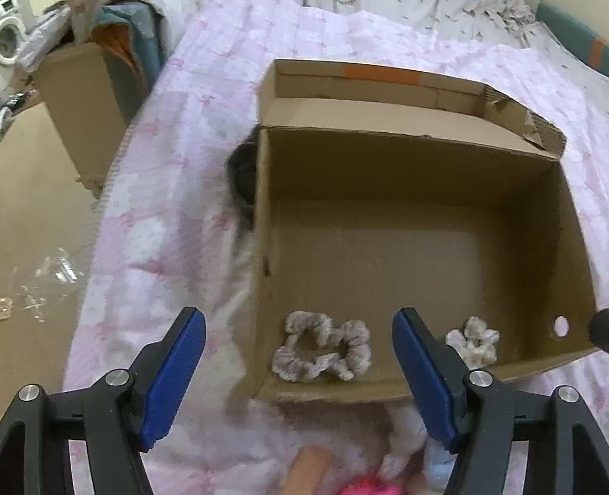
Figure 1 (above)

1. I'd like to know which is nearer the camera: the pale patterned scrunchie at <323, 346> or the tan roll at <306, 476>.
The tan roll.
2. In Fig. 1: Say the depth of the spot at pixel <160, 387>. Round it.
8 centimeters.
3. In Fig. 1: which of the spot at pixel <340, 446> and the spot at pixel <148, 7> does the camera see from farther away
The spot at pixel <148, 7>.
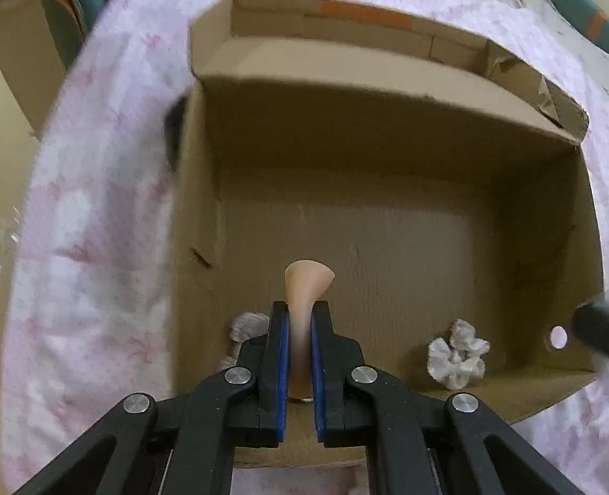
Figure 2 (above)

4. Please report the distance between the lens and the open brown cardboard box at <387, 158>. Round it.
23 centimeters.
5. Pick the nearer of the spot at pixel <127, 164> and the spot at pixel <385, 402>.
The spot at pixel <385, 402>.
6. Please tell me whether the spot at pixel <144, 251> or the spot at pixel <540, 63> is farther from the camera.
The spot at pixel <540, 63>.
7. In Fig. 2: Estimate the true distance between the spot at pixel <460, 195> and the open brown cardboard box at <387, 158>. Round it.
9 centimeters.
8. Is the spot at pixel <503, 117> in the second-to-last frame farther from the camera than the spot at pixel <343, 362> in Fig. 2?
Yes.
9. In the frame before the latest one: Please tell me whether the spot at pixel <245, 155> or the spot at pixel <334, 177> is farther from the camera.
The spot at pixel <245, 155>.
